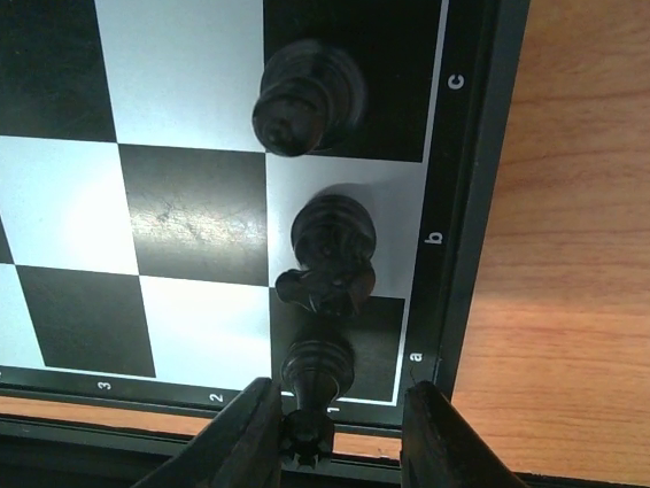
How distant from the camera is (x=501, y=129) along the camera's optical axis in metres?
0.086

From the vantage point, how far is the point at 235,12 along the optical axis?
0.082 metres

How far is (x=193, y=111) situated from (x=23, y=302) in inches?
2.75

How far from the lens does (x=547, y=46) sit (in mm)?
93

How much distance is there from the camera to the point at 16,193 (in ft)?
0.338

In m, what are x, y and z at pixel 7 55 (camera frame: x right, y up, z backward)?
(-0.062, 0.037, -0.090)

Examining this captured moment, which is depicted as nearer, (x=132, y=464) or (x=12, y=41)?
(x=12, y=41)

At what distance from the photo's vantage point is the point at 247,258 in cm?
10.3

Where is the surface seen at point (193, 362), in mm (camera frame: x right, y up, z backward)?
(-34, -31, -118)

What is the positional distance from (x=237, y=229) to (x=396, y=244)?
0.035 m

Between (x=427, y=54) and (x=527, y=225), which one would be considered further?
(x=527, y=225)

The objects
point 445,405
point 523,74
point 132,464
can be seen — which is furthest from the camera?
point 132,464

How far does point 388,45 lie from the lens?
0.267ft

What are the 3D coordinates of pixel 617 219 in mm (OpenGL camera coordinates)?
(71, 6, -106)

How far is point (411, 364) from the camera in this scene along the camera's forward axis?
0.111 metres

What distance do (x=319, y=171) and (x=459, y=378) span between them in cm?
7.8

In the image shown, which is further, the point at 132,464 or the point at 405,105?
the point at 132,464

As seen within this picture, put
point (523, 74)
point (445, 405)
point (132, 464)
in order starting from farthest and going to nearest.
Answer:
1. point (132, 464)
2. point (523, 74)
3. point (445, 405)

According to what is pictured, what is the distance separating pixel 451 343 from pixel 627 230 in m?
0.052

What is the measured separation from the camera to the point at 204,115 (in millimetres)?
91

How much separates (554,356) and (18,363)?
14.9 cm

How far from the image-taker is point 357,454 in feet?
0.477

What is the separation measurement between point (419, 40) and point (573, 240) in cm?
6.5
